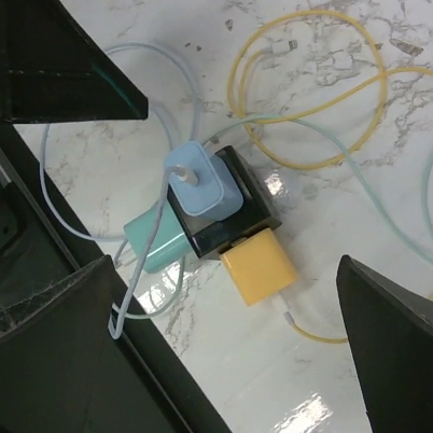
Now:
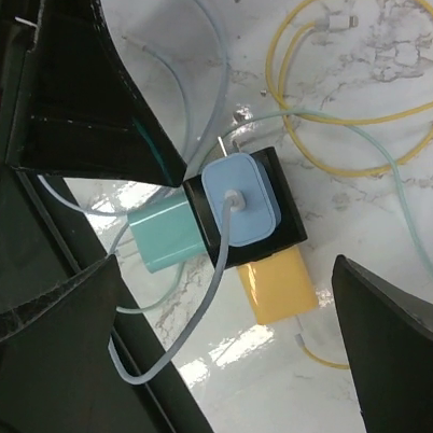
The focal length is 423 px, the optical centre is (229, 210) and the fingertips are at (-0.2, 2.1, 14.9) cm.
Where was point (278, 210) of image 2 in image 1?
[233, 188]
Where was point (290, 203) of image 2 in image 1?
[251, 188]
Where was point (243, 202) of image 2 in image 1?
[196, 179]
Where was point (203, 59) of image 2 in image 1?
[177, 99]
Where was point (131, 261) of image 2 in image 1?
[133, 268]
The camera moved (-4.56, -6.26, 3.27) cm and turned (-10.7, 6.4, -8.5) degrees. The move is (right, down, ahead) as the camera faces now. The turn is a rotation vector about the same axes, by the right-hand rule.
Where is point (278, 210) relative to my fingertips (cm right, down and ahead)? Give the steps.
Match in image 1: (233, 188)
Lens distortion: small
Corrected for the turn = (233, 188) rotated by (10.7, -6.4, 8.5) degrees = (194, 104)
Parallax in y = 104 − 210 = -106 px
Pixels from centre = 104 − 210 = -106 px
Depth = (focal length × move down − pixels from centre × move ahead) / parallax = (423 × (-6.26) − (-106) × 3.27) / (-106) = (-2647.98 − (-346.62)) / (-106) = -2301.36 / (-106) = 21.7 cm
Right of the camera = (x − centre x) × depth / focal length = (278 − 229) × 21.7 / 423 = 2.5 cm
Down from the camera = (y − centre y) × depth / focal length = (210 − 210) × 21.7 / 423 = 0.0 cm
Offset = (right, down, depth) − fingertips = (2.5, 0.0, 21.7) − (-0.2, 2.1, 14.9) = (2.7, -2.1, 6.8) cm
If I closed now, would that point be between the fingertips? no
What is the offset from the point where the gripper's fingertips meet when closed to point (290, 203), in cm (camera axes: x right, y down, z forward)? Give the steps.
Match in image 1: (251, 188)
Lens distortion: small
Corrected for the turn = (251, 188) rotated by (10.7, -6.4, 8.5) degrees = (213, 107)
Parallax in y = 107 − 203 = -96 px
Pixels from centre = 107 − 210 = -103 px
Depth = (focal length × move down − pixels from centre × move ahead) / parallax = (423 × (-6.26) − (-103) × 3.27) / (-96) = (-2647.98 − (-336.81)) / (-96) = -2311.17 / (-96) = 24.1 cm
Right of the camera = (x − centre x) × depth / focal length = (290 − 229) × 24.1 / 423 = 3.5 cm
Down from the camera = (y − centre y) × depth / focal length = (203 − 210) × 24.1 / 423 = -0.4 cm
Offset = (right, down, depth) − fingertips = (3.5, -0.4, 24.1) − (-0.2, 2.1, 14.9) = (3.7, -2.5, 9.2) cm
If I closed now, would that point be between the fingertips? no
